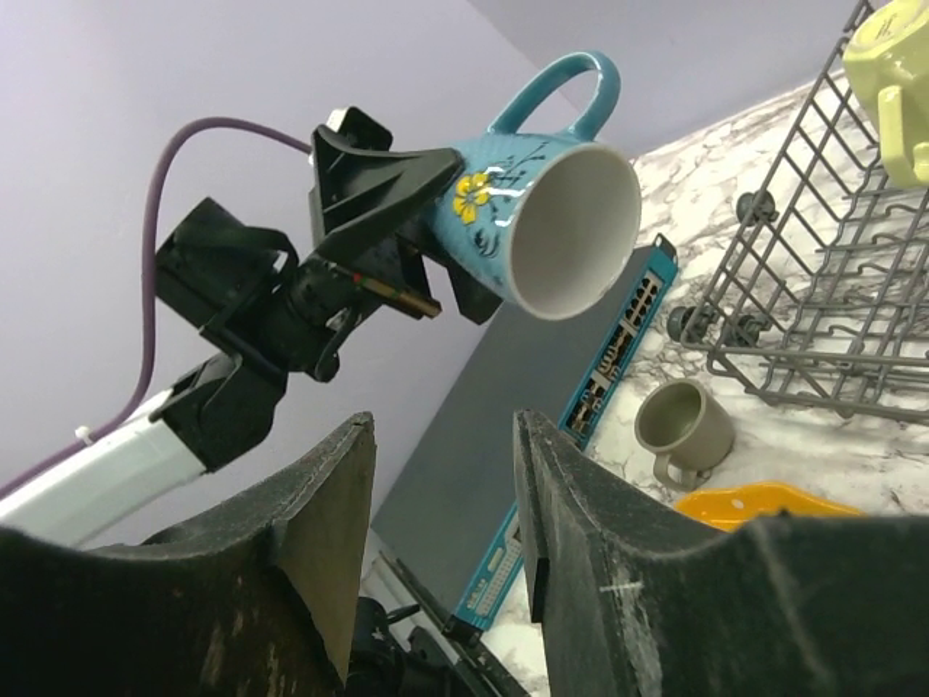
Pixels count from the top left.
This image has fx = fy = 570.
Report fingertip-to-blue mug at x=540, y=217 range. (in inches) Roughly is fine. Digits only. 6
Along the line the hand is pointing, how far ahead of the fingertips does the dish rack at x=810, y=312 lie, in inches? Roughly is fine. Digits only. 10
Does the speckled grey mug at x=701, y=439 appear on the right-hand side relative to the gripper? True or false? True
On which side, left or right, of the fingers is the dish rack? right
